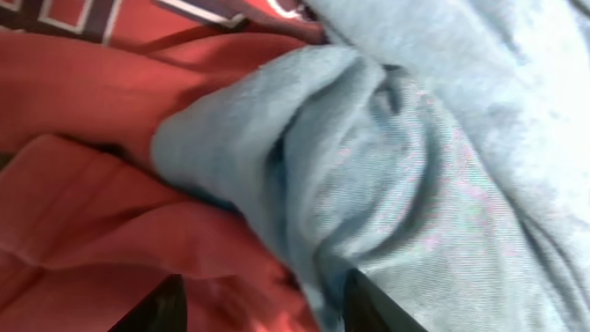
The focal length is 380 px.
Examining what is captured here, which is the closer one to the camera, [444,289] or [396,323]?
[396,323]

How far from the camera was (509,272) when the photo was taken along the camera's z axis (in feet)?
0.364

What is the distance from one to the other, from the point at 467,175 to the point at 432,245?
0.024 meters

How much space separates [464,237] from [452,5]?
0.232 feet

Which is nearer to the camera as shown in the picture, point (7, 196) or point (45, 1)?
point (7, 196)

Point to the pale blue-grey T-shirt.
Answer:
[451, 133]

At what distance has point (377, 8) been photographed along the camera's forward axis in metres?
0.115

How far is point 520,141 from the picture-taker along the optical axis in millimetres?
118

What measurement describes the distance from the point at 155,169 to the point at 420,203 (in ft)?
0.243

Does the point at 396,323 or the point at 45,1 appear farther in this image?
the point at 45,1

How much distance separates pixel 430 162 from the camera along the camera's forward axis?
105mm

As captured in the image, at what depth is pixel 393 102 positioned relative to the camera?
105mm

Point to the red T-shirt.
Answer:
[69, 75]

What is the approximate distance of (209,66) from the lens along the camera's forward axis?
0.116 meters

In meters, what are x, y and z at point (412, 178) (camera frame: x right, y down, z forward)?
(0.031, 0.003, 0.102)

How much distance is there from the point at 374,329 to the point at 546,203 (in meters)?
0.078

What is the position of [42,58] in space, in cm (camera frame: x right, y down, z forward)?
(-7.2, -3.1, 10.0)

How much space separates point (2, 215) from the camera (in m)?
0.091

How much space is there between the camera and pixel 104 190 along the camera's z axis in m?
0.100
